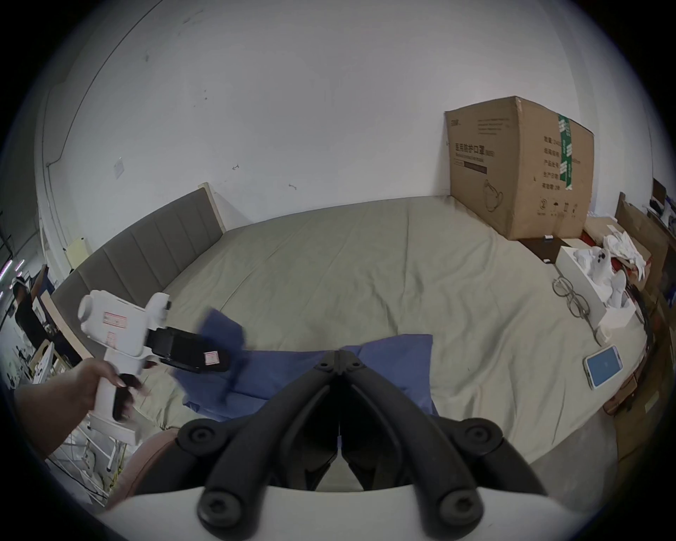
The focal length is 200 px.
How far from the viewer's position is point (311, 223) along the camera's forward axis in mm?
958

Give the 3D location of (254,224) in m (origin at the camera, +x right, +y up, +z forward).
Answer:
(-0.536, 0.299, 1.198)

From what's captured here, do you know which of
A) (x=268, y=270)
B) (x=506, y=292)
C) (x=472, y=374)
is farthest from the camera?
(x=268, y=270)

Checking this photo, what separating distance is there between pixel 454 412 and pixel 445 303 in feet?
0.766

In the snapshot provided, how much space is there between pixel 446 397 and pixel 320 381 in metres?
0.273

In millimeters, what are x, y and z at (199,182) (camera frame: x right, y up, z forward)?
(-967, 617, 1092)

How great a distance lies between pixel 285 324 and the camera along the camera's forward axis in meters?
0.429

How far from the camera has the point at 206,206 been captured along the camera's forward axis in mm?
1087

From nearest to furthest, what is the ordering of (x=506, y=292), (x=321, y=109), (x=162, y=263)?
(x=506, y=292) → (x=162, y=263) → (x=321, y=109)

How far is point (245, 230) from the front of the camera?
3.740 feet

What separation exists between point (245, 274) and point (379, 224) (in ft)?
1.795

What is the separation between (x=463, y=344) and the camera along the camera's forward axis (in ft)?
0.988

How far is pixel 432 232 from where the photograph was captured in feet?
2.141

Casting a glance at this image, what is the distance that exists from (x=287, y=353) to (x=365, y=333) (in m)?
0.154

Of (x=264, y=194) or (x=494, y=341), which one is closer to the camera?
(x=494, y=341)

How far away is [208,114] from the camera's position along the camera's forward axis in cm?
82.4

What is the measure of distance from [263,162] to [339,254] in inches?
32.54

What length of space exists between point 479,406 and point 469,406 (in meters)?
0.016

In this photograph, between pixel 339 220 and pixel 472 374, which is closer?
pixel 472 374

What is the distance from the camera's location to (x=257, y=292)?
549 mm

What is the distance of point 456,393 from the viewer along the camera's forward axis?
0.768 ft

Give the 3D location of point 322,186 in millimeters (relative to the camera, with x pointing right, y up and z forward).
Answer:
(-90, 489, 1088)

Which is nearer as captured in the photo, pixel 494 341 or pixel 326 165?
pixel 494 341
